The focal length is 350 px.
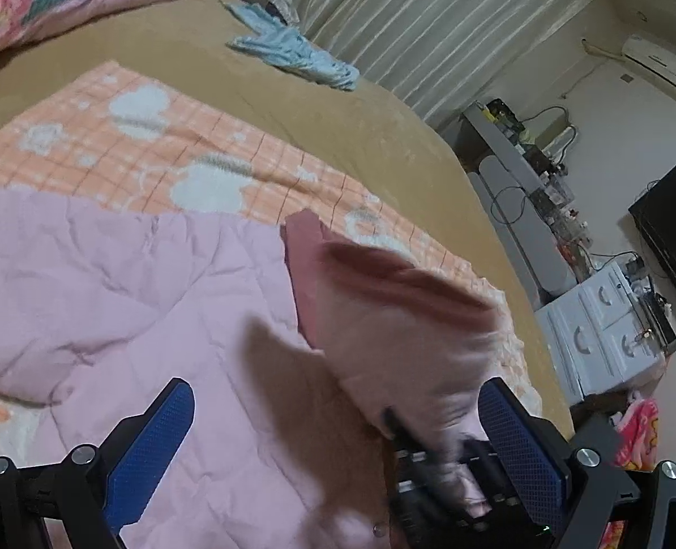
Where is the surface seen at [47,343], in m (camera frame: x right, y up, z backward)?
(-0.188, -0.043, -0.165)

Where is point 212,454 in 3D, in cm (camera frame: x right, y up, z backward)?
(-8.8, -12.6, -21.0)

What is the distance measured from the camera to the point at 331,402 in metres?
0.31

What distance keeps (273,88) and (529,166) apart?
6.470ft

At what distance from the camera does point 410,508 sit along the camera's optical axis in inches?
6.36

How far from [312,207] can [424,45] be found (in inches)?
94.51

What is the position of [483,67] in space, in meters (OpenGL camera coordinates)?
(1.153, 1.658, -2.246)

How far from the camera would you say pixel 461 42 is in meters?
2.11

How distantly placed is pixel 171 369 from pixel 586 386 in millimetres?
1609

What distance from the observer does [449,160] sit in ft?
4.65

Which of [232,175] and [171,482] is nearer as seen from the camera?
[171,482]

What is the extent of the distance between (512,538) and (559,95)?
3278mm

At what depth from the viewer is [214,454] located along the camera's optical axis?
21.1cm

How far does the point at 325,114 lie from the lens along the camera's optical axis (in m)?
0.81

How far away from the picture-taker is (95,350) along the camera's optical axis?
19.3 centimetres

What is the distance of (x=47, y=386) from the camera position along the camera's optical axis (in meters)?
0.16

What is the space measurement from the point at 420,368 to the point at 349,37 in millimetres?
2623

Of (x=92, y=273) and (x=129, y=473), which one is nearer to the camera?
(x=129, y=473)

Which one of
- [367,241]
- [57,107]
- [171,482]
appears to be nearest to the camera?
[171,482]

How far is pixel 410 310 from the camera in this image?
0.692 feet

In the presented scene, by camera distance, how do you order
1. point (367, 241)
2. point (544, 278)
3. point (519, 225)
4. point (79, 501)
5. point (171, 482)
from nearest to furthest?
1. point (79, 501)
2. point (171, 482)
3. point (367, 241)
4. point (544, 278)
5. point (519, 225)

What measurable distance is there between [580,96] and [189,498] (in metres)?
3.27

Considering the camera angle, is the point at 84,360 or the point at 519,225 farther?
the point at 519,225
